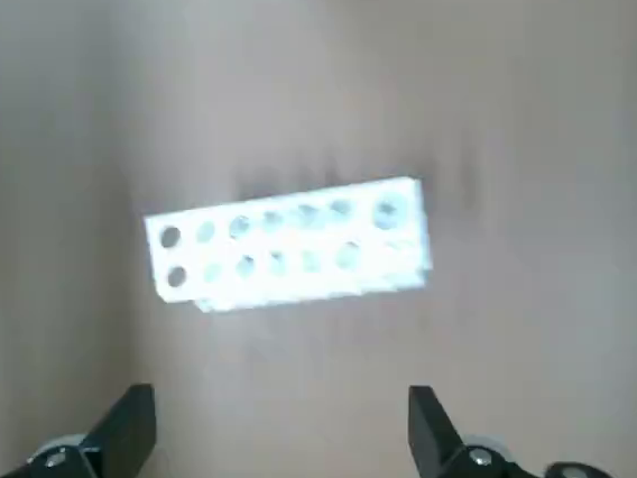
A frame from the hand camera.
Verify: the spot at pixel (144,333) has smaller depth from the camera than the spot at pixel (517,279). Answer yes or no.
no
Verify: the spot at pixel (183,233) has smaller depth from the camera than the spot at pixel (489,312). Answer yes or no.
yes
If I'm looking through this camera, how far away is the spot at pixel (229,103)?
433 millimeters
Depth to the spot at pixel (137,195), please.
457 millimeters
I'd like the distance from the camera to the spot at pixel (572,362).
408 millimeters
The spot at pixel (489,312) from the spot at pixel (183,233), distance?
289 millimeters
